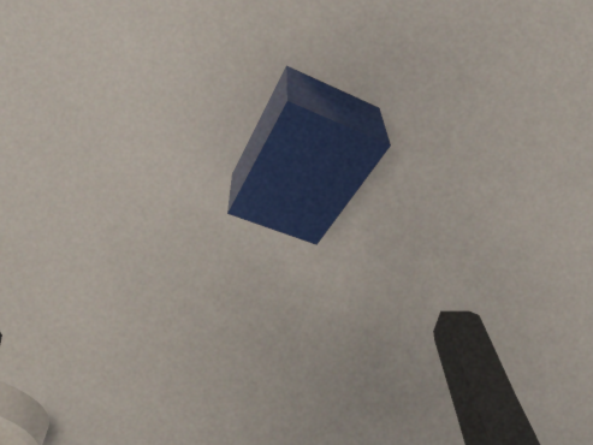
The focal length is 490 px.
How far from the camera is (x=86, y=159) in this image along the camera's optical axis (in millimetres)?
159

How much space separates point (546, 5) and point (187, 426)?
0.270 meters

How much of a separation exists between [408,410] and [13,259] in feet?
0.712

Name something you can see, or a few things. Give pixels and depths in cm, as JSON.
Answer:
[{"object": "block", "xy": [306, 158], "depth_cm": 13.6}]

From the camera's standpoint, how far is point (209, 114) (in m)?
0.149

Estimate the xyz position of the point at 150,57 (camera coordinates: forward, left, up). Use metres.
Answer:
(0.137, 0.041, 0.047)

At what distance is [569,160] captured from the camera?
16.5 centimetres

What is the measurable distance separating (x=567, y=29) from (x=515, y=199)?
5.8 centimetres

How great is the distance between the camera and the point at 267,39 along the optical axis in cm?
13.5

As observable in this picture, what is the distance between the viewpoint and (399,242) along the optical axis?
7.40 inches

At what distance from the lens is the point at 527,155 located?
6.42 inches

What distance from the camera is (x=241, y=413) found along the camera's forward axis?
0.276m

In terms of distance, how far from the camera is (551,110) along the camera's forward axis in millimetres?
152

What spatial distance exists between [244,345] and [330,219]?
106 mm

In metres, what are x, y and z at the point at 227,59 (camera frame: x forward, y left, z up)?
(0.138, 0.019, 0.046)
